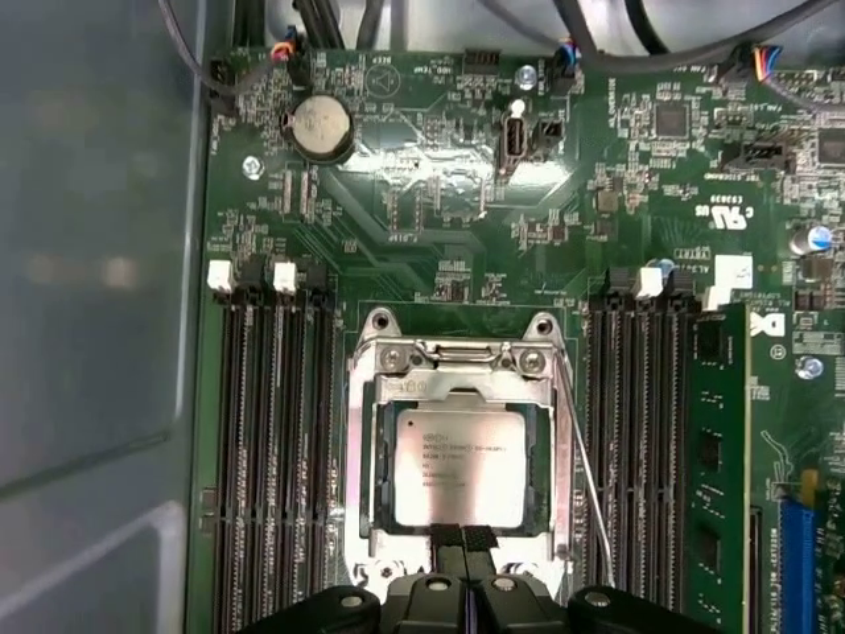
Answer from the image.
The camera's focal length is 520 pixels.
Operator: Estimate the camera-relative 3D coordinates of the sticker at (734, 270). Units: inches. Axes: x right, y down, z forward.
Robot: [4.3, -0.7, 7.1]
